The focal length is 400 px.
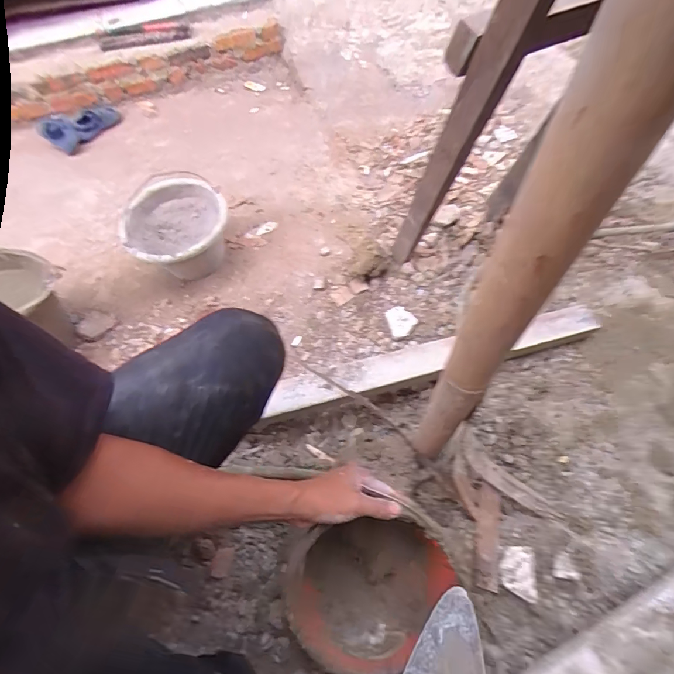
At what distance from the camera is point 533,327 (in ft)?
2.703

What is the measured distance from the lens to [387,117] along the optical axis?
57.08 inches

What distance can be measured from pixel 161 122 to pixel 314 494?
4.870 ft

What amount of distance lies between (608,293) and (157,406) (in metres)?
0.968

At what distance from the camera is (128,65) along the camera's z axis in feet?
4.618

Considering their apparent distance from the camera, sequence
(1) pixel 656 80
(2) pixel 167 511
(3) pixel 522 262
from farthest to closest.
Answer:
1. (2) pixel 167 511
2. (3) pixel 522 262
3. (1) pixel 656 80

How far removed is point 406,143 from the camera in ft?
4.420

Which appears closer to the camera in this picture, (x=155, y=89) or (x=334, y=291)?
(x=334, y=291)

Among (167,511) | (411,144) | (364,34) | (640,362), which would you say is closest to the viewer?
(167,511)

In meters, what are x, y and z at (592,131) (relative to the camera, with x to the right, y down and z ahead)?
(0.140, -0.113, 0.221)

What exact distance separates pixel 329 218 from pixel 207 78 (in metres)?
0.792

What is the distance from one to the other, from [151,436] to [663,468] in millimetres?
785

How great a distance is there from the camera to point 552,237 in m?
0.280

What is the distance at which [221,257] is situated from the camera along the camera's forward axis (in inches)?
44.03

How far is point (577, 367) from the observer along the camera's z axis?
2.715 ft

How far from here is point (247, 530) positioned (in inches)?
27.72

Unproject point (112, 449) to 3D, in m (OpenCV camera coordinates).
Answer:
(-0.216, 0.108, 0.388)

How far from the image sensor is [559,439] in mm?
745

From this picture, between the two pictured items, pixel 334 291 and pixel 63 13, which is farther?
pixel 63 13

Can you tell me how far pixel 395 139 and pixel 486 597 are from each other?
4.314ft

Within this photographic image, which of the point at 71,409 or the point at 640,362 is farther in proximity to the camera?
the point at 640,362

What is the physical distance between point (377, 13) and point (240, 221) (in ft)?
3.448

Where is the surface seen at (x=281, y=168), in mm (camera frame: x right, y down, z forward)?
(-182, -548, 1313)
